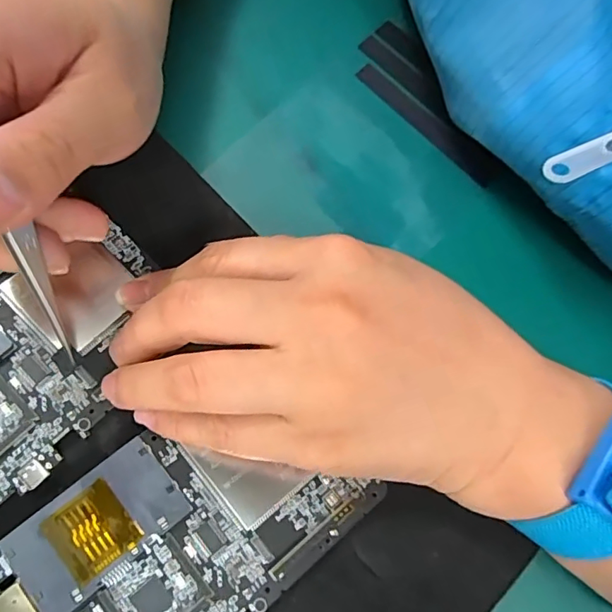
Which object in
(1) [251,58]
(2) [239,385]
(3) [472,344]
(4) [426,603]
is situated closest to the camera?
(2) [239,385]

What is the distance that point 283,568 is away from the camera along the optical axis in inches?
6.81

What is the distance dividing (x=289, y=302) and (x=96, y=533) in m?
0.101

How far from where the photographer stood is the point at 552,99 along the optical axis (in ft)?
0.664

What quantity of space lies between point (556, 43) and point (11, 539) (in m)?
0.248

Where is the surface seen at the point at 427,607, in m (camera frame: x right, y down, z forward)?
(0.042, 0.109, 0.190)

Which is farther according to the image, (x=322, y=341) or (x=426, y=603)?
(x=426, y=603)

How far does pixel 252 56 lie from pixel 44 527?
0.727 feet

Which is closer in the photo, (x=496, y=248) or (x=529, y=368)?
(x=529, y=368)

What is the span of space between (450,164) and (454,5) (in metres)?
0.063

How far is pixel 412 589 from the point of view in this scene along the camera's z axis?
19.1 cm

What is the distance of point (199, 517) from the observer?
0.172m

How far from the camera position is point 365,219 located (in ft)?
0.801

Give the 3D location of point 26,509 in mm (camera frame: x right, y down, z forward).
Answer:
(-95, 69, 157)

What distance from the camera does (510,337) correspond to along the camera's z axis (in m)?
0.181

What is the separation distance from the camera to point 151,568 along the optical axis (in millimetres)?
162

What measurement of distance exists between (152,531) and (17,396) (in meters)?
0.068

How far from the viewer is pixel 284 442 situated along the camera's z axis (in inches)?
6.08

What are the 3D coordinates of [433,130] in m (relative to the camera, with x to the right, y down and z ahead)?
(0.056, -0.080, 0.258)

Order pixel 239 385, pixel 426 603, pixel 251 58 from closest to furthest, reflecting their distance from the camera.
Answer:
pixel 239 385, pixel 426 603, pixel 251 58

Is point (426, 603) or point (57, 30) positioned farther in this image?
point (426, 603)

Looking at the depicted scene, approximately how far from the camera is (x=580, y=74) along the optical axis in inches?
7.67

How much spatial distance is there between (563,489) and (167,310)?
0.126 meters
